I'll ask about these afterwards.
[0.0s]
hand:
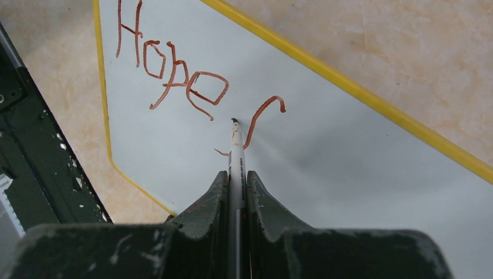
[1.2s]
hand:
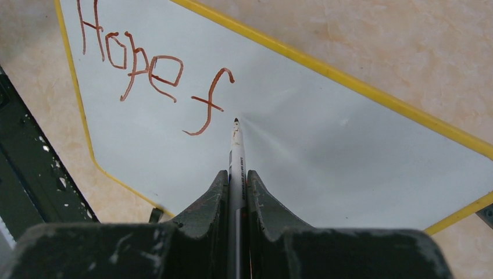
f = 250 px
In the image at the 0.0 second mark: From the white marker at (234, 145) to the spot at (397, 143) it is 9.6 centimetres.
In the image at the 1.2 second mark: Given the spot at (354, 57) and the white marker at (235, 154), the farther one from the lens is the spot at (354, 57).
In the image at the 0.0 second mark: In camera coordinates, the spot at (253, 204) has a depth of 9.3 centimetres.
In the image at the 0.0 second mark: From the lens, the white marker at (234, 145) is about 16.1 centimetres away.
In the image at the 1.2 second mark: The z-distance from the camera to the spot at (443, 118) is 36.1 centimetres.
